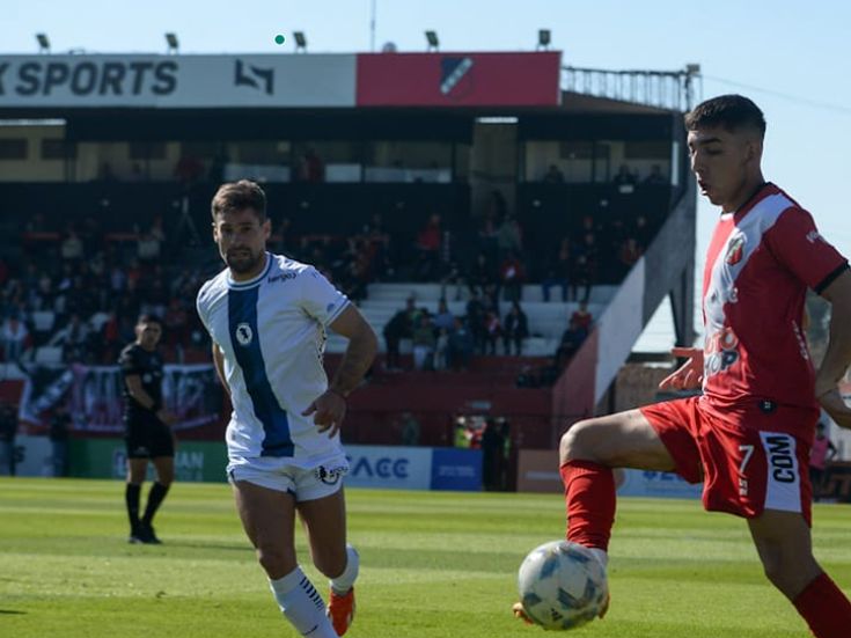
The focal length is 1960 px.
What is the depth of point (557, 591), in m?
6.273
